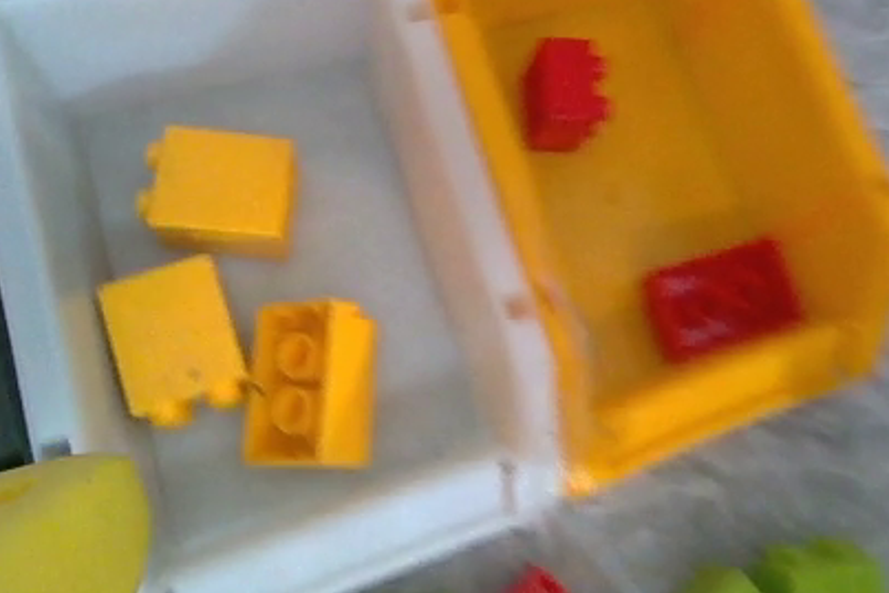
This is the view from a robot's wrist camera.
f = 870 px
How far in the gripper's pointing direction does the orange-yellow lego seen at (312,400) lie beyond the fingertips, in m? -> around 0.13 meters
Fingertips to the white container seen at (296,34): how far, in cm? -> around 23 centimeters
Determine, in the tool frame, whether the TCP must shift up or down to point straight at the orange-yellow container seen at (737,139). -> down
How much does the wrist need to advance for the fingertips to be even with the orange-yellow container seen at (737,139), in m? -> around 0.23 meters
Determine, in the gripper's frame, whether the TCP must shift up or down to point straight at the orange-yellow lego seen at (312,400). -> down
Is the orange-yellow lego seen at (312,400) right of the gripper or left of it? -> left
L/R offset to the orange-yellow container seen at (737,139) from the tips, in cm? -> right: 6 centimeters
